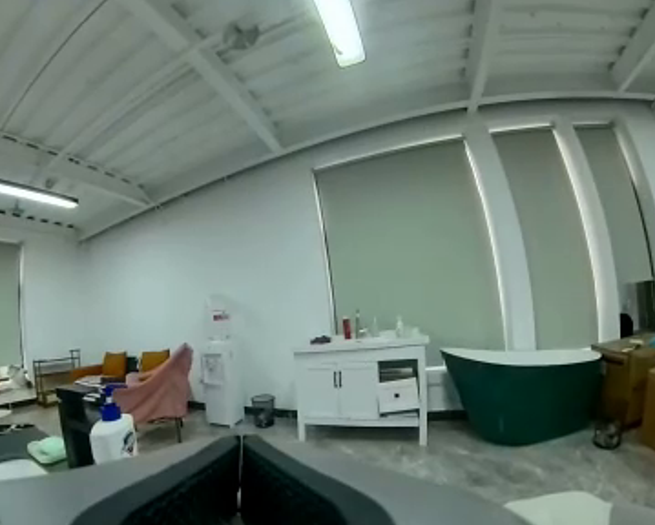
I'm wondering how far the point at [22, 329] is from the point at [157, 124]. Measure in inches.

134.0 inches

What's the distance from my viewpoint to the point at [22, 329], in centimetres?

221.8 centimetres

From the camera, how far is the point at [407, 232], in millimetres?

2602 millimetres

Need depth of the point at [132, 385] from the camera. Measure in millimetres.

1578 millimetres

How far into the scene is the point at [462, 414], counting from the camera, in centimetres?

210.4 centimetres

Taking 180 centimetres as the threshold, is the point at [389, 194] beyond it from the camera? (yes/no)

yes

